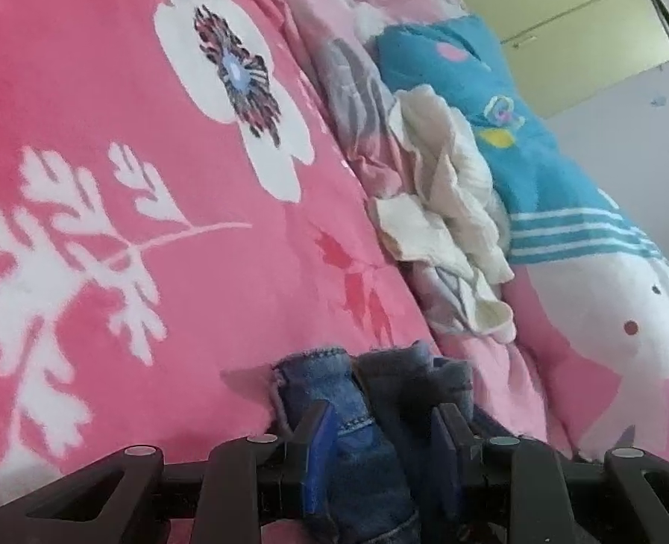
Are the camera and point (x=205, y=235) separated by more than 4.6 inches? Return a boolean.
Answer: true
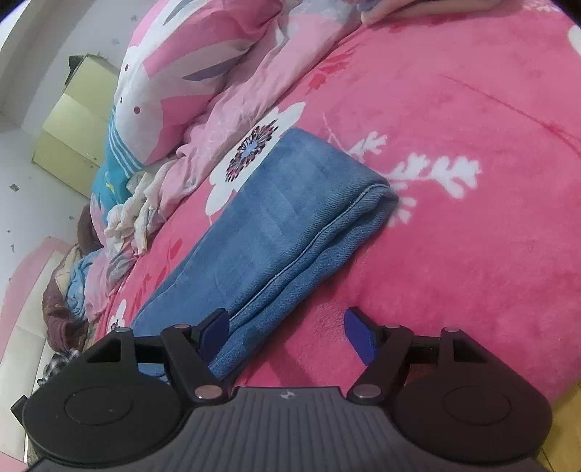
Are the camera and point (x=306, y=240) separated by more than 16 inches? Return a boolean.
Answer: false
